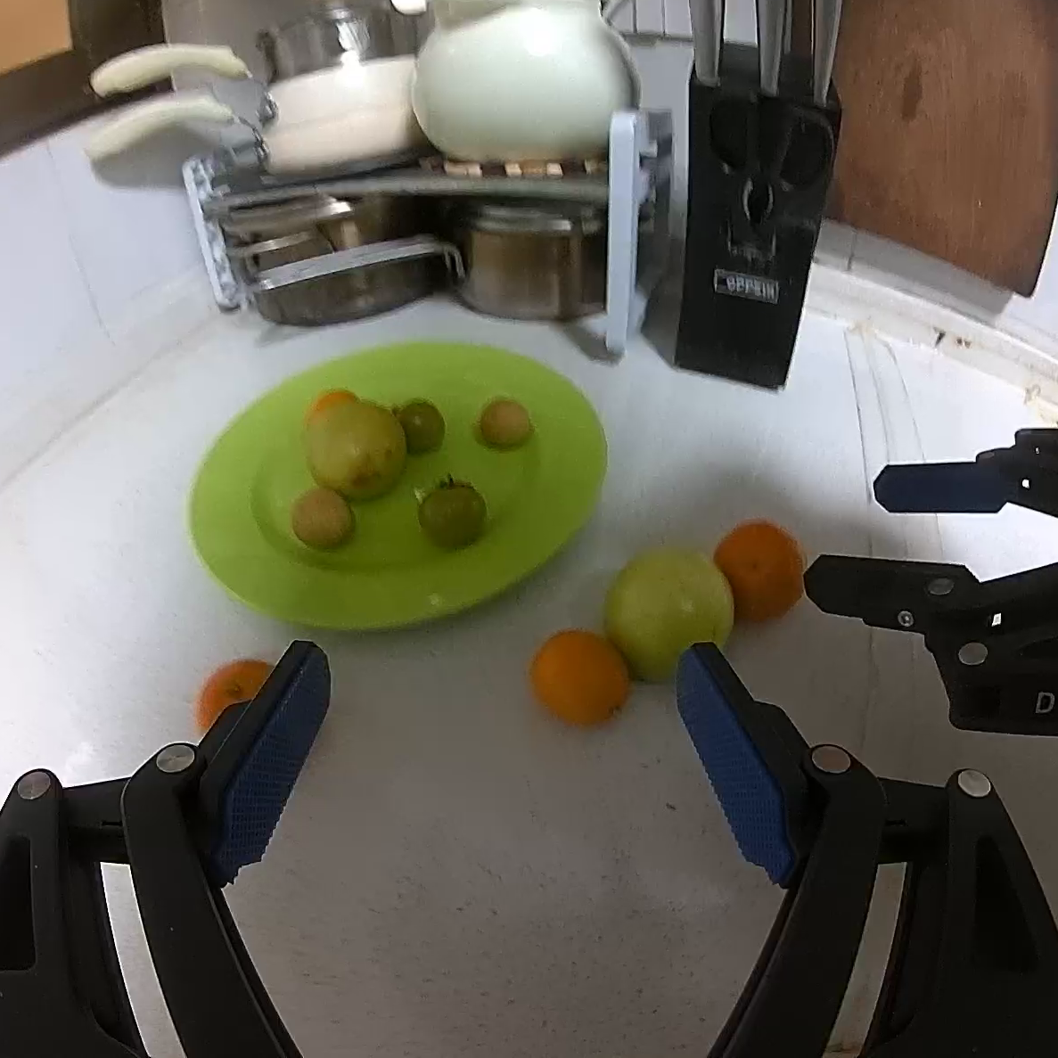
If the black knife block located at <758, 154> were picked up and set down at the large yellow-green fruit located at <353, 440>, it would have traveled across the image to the left.
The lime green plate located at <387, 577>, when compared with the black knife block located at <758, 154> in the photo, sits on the left.
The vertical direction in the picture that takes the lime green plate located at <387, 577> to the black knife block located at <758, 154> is up.
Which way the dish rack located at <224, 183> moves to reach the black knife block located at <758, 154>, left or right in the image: right.
